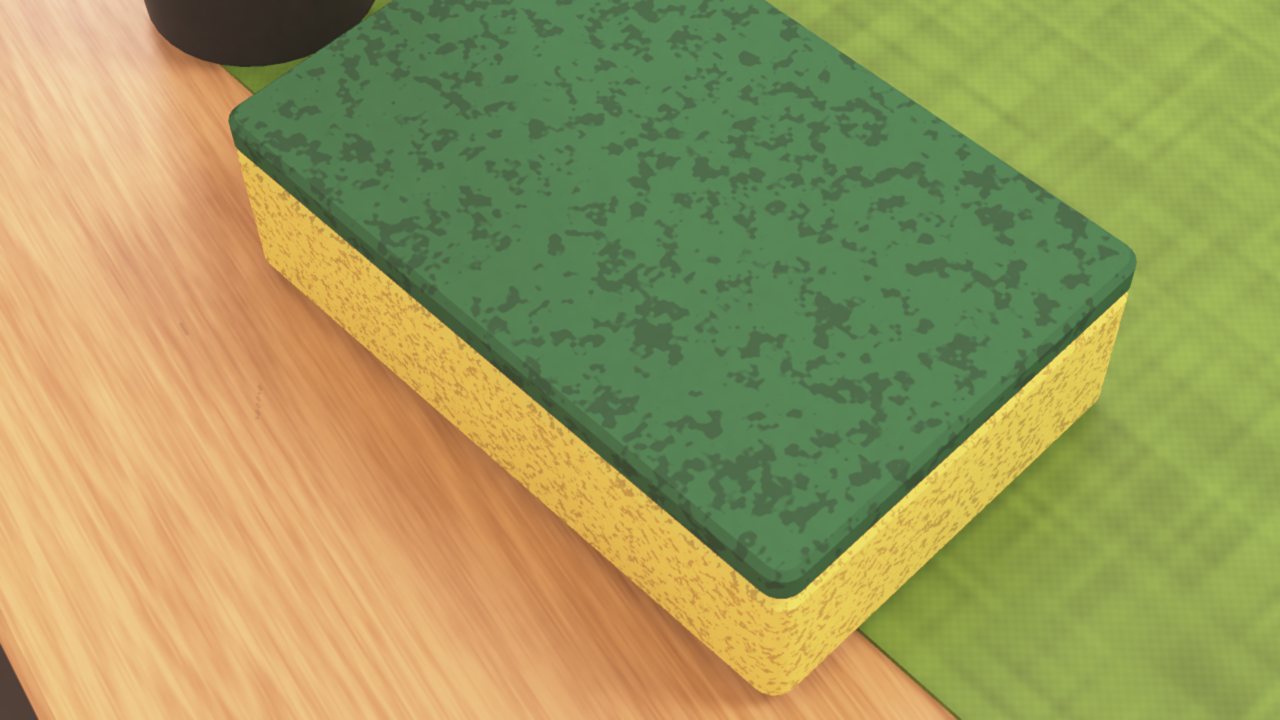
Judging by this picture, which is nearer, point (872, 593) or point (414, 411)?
point (872, 593)

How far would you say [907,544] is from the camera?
26.3 cm

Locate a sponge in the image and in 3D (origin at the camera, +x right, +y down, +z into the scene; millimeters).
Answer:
(690, 290), at (7, -9, 263)

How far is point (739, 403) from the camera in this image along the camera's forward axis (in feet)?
0.829

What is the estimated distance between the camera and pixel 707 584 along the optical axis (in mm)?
254

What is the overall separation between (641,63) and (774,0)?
6.0cm

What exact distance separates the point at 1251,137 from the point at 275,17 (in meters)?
0.155

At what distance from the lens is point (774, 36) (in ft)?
0.949

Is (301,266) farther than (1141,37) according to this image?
No

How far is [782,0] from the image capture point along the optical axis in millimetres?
339

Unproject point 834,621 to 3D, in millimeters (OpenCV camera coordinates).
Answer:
(25, 33, 259)

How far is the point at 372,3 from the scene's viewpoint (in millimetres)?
340

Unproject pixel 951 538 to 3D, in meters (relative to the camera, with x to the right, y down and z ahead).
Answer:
(0.042, 0.024, 0.276)

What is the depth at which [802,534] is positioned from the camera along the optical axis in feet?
0.793

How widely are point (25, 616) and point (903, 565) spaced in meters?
0.118

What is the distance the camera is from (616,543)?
0.269 metres

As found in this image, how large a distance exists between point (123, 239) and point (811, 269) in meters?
0.113

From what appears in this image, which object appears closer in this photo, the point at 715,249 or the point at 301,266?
the point at 715,249
